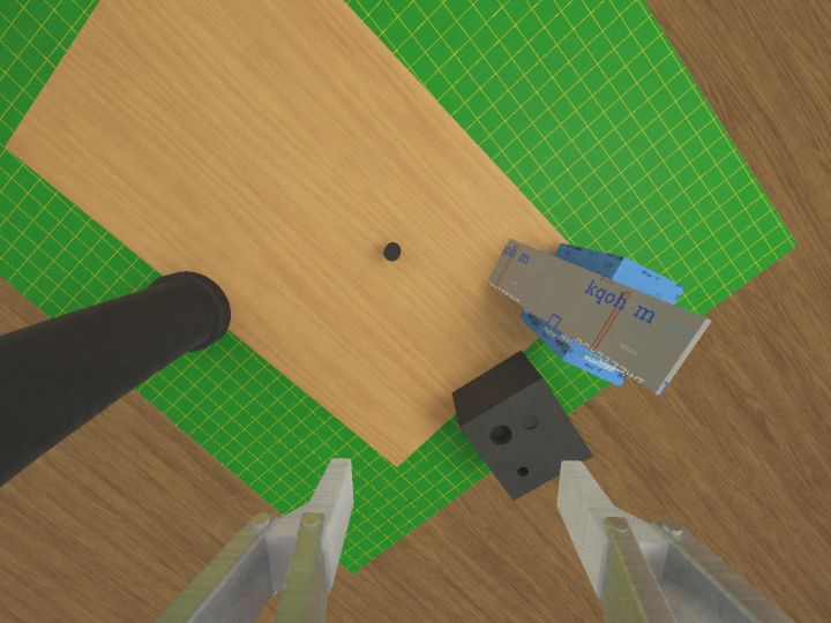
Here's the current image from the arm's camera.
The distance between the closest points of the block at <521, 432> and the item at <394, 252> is 17.3 centimeters.
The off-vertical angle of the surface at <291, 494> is 90°.
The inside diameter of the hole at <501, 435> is 2.3 centimeters.
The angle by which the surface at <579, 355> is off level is 0°.
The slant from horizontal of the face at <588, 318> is 70°.
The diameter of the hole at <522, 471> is 1.2 centimeters.
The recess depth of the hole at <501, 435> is 1.7 centimeters.
